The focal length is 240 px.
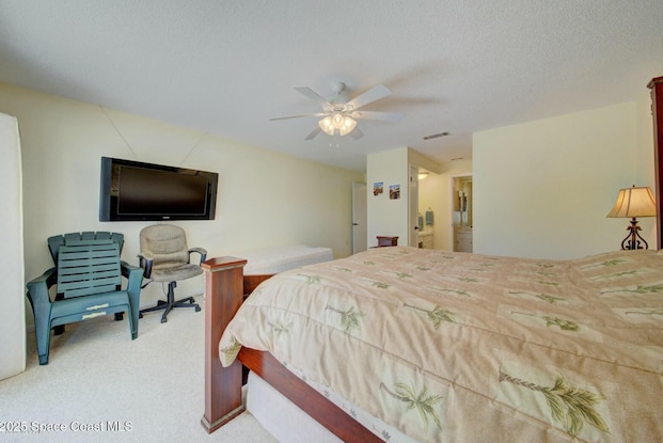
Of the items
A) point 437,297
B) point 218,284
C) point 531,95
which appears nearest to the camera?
point 437,297

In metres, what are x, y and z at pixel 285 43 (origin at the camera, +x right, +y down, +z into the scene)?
(-0.33, -1.29, 1.71)

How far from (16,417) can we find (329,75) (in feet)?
10.2

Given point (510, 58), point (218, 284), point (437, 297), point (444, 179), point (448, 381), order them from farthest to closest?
point (444, 179)
point (510, 58)
point (218, 284)
point (437, 297)
point (448, 381)

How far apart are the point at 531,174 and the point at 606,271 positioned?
97.0 inches

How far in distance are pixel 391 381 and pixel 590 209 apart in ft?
12.0

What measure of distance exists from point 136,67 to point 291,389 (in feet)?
8.86

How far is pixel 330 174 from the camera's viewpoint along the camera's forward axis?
5715 millimetres

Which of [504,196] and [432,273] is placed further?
[504,196]

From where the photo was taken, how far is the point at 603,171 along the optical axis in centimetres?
281

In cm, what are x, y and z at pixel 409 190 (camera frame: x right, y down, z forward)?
(140, -56, 431)

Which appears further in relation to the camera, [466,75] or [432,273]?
[466,75]

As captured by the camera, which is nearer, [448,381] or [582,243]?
[448,381]

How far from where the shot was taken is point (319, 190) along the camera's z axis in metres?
5.47

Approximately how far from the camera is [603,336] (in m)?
0.67

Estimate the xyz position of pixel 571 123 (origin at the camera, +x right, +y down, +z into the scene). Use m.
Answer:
(2.94, -1.20, 2.95)

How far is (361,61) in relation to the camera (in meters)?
1.91

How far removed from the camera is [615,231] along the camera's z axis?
9.18 feet

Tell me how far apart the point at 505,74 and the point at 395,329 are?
2.47 metres

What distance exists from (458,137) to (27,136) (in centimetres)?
521

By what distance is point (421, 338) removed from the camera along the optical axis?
2.57ft

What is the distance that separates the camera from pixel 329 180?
18.7 ft

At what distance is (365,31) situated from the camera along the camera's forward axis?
1.61m
